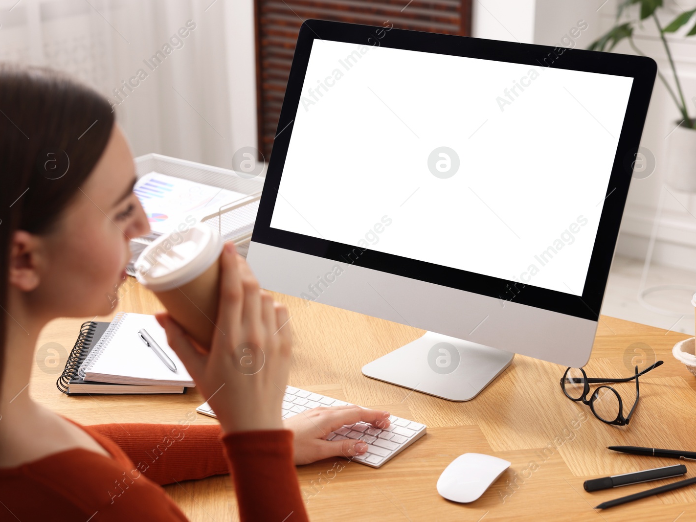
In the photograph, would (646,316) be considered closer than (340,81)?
No

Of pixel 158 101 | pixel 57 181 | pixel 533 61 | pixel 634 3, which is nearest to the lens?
pixel 57 181

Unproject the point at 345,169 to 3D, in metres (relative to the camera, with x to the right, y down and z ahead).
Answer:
(0.00, -0.14, 1.15)

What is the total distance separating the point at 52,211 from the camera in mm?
579

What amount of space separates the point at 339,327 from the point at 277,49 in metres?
2.34

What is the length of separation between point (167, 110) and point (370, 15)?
0.95 meters

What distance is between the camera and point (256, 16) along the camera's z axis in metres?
3.33

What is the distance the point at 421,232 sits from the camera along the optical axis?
1.08m

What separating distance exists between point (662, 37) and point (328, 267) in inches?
79.7

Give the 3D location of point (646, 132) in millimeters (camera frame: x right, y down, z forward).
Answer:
(1249, -538, 3122)

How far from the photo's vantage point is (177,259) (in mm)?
655

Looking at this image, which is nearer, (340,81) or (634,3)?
(340,81)

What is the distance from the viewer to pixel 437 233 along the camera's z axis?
1073mm

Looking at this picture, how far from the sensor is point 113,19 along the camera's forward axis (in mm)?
2883

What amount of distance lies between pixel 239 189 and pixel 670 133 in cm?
191

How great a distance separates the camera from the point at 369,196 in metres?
1.13

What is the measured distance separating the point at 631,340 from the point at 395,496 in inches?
22.8

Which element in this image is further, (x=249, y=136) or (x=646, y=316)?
(x=249, y=136)

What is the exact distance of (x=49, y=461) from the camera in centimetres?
61

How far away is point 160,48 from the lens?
308cm

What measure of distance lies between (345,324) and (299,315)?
0.09 m

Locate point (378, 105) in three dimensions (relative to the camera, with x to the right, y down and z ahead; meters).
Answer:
(0.05, -0.23, 1.13)

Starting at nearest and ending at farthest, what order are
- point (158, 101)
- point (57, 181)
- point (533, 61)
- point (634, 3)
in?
point (57, 181) → point (533, 61) → point (634, 3) → point (158, 101)
